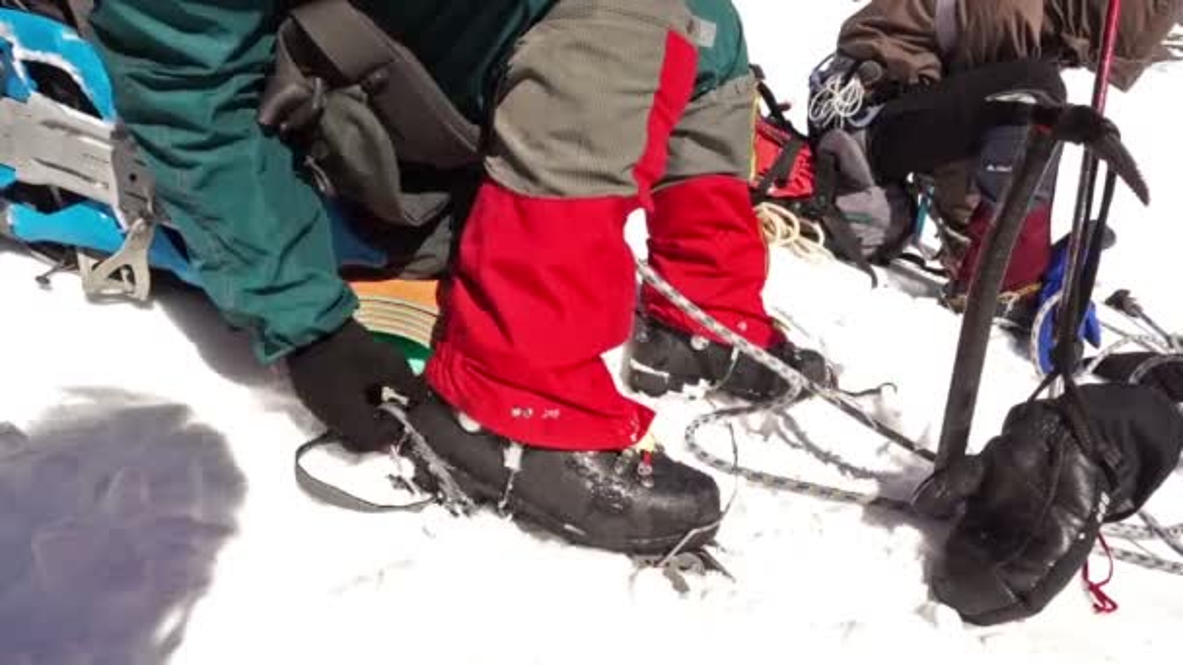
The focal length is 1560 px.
camera depth of the mountaineering boot at 576,487: 1.5 m
lens-to-black boot sole at 557,524 distance: 1.5 m
the surface at 582,384 depth (from camera): 1.5 m
measured depth of the ice axe at 995,269: 1.5 m
real distance the ice axe at 995,269 to the mountaineering boot at 576,487: 0.5 m
3D distance between the surface at 386,109 and the black mitten at 353,385: 0.3 m
distance the surface at 549,329 to the black boot sole at 557,524: 0.2 m
